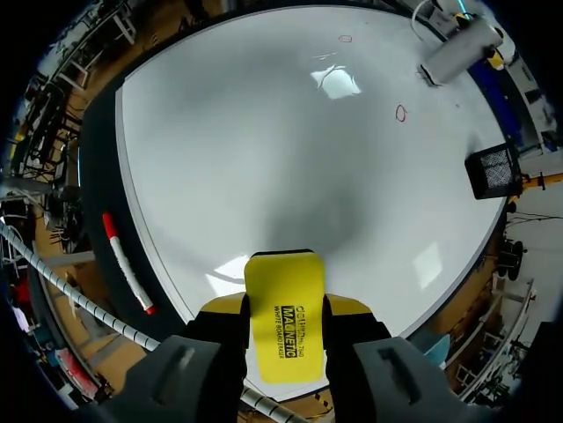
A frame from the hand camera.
Question: depth of the spot at pixel x=261, y=211
Report lengths in centimeters. Leave out the unit.
Answer: 17.2

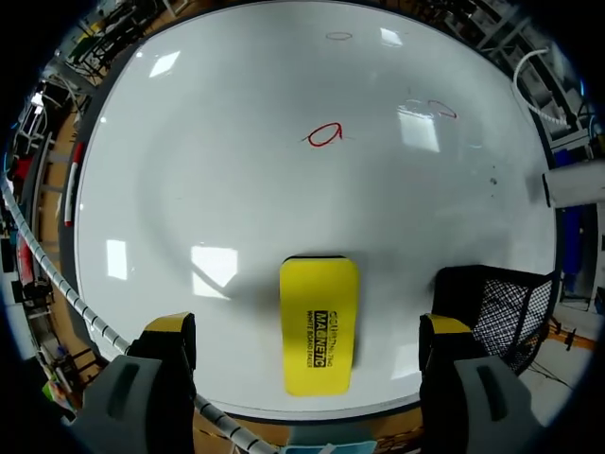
Question: depth of the spot at pixel x=327, y=163
Report lengths in centimeters. Leave out the unit.
Answer: 14.7

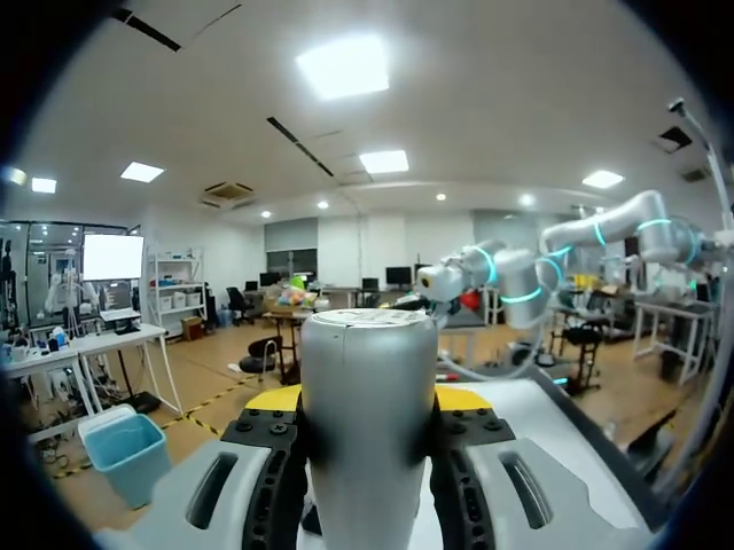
Question: depth of the spot at pixel x=226, y=385
Report lengths in centimeters. Leave out the unit.
Answer: 199.1

